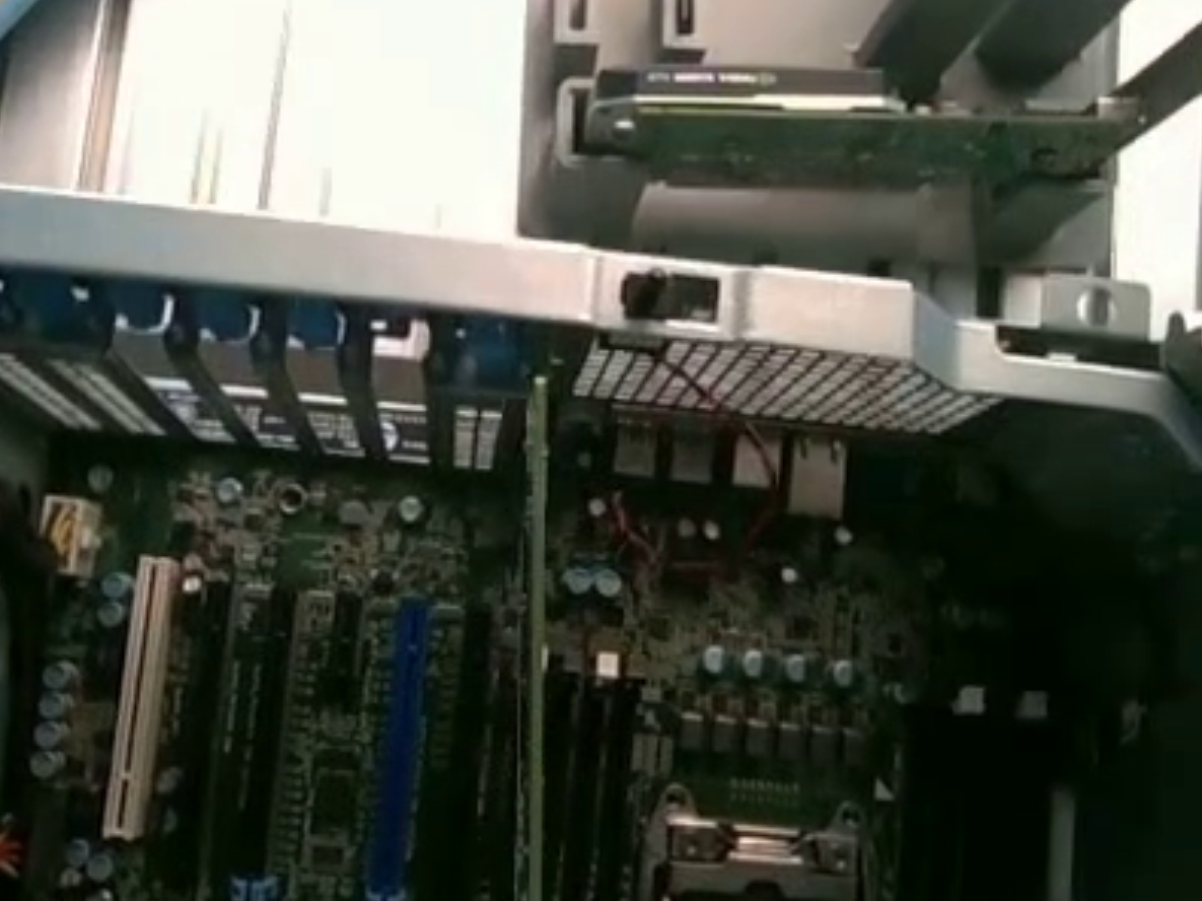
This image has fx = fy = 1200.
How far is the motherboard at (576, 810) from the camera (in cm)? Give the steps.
True span ≈ 26.8 cm
Edge pixels: (31, 826), (891, 802)
Apparent span = sqrt((891 - 31)^2 + (826 - 802)^2) = 860 px
Depth = focal length * true span / apparent span = 1200 * 26.8 / 860 = 37.4 cm
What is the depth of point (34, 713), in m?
0.375
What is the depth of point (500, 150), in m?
0.422
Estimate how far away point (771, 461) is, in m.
0.365
